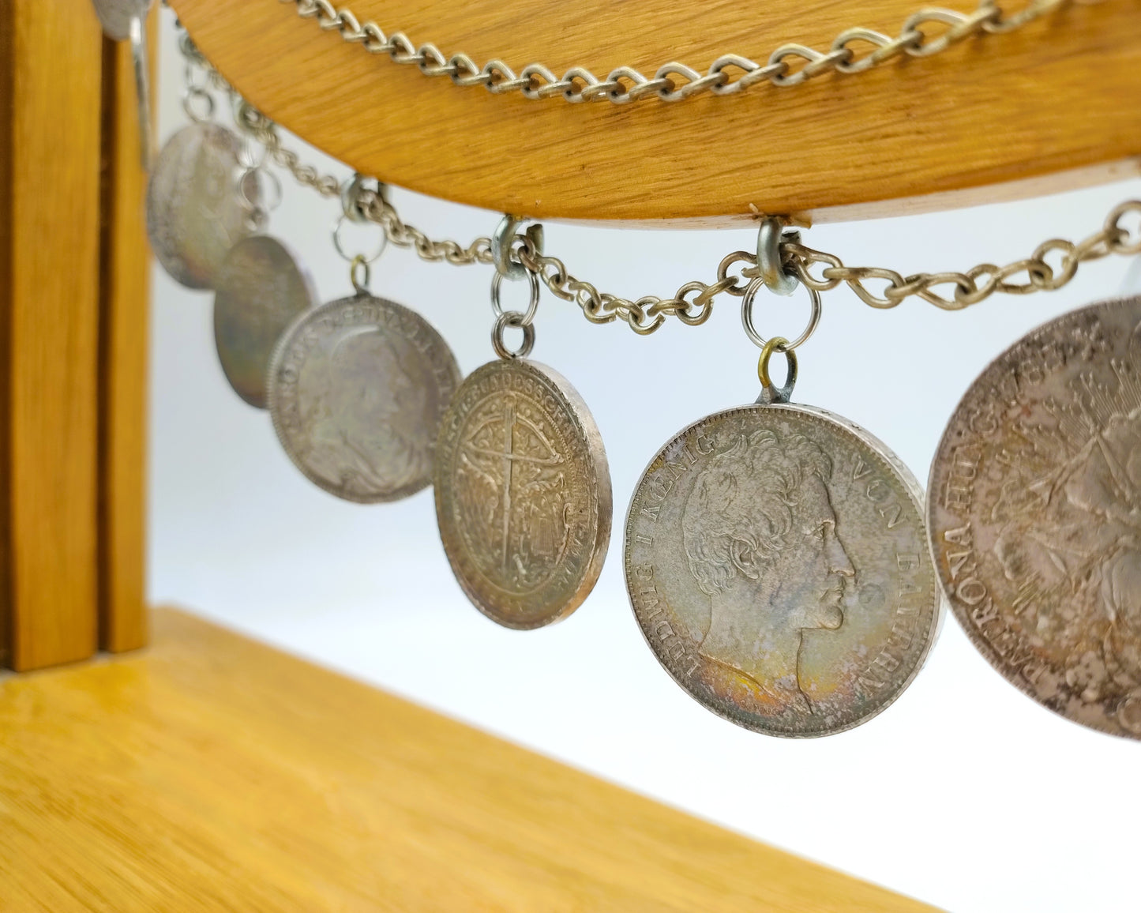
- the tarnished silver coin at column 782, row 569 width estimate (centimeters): 3.2
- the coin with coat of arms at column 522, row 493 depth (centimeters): 17.8
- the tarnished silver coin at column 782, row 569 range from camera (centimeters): 15.9
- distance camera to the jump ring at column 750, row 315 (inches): 6.3
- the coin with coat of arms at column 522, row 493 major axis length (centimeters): 2.8
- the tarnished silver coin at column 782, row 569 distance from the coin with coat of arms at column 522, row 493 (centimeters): 3.2
